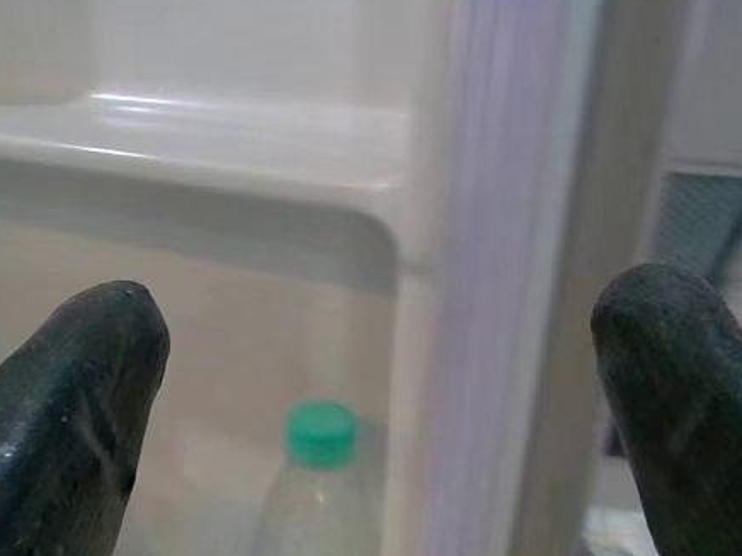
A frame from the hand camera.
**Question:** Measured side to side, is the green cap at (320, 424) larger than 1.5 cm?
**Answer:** yes

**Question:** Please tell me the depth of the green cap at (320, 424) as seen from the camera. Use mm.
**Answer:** 272 mm

